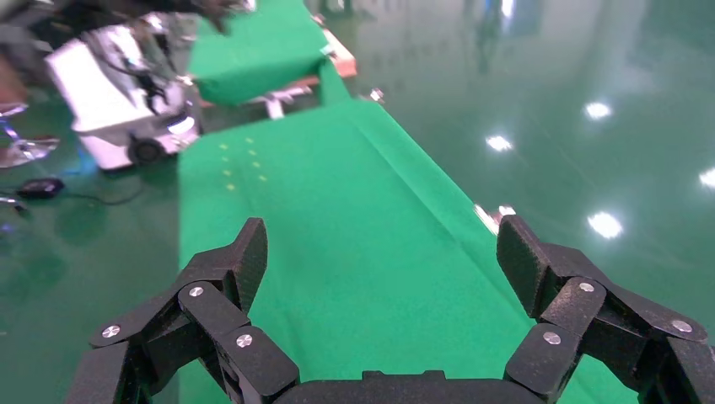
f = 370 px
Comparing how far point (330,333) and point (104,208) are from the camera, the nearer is point (330,333).
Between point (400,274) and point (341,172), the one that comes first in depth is point (400,274).
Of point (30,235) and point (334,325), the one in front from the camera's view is point (334,325).
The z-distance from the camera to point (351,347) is 20.7 in.
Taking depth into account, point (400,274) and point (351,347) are 5.6 in apart.
